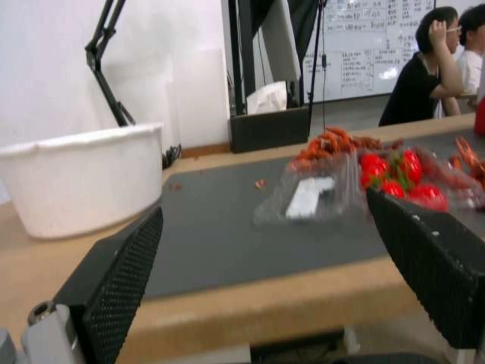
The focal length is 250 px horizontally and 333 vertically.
In this picture, how far from the camera is the white bowl at <76, 177>? Answer: 0.294 m
How much depth separates the point at <240, 276> from the point at <369, 94>? Answer: 2.431 m
How much farther from the camera is the point at <380, 76> than the point at <167, 145>? Answer: 1.808 m
How much distance separates the camera from the point at <112, 278>? Answer: 0.078 m
is the point at <156, 25> more distant from the lens than the point at <240, 318>
(Y/N) Answer: Y
